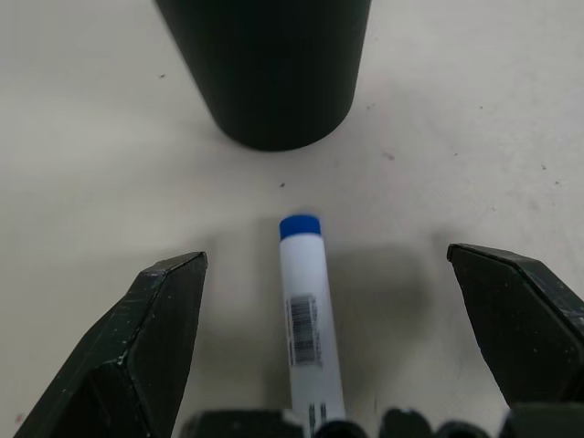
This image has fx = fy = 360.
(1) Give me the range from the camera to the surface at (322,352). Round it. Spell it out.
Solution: Ten centimetres.
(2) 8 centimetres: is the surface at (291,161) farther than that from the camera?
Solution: Yes.
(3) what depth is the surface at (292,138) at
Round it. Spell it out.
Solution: Fourteen centimetres.
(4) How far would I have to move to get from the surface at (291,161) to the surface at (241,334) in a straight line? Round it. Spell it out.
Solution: Seven centimetres.
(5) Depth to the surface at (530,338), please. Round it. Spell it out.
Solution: Seven centimetres.
